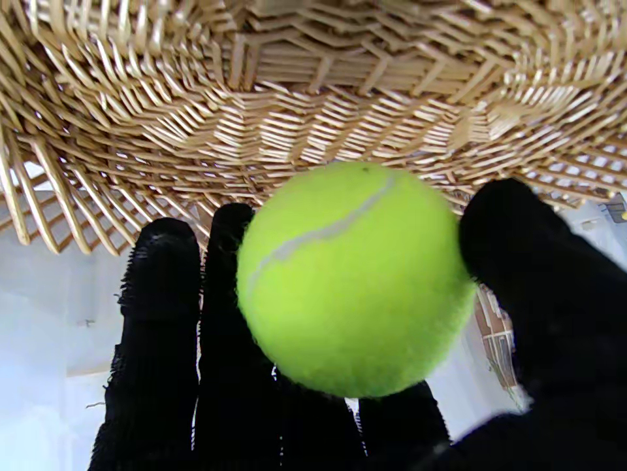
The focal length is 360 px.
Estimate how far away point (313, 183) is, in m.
0.088
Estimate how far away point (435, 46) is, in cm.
14.8
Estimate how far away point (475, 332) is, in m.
0.806
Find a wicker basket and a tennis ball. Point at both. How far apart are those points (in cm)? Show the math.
Wicker basket: at (113, 113), depth ≈ 15.6 cm
Tennis ball: at (357, 286), depth ≈ 7.6 cm
Offset across the image ≈ 11.7 cm
Depth offset = 15.6 - 7.6 = 8.0 cm
Straight-line distance = sqrt(offset across the image^2 + depth offset^2) = sqrt(11.7^2 + 8.0^2) = 14.2 cm
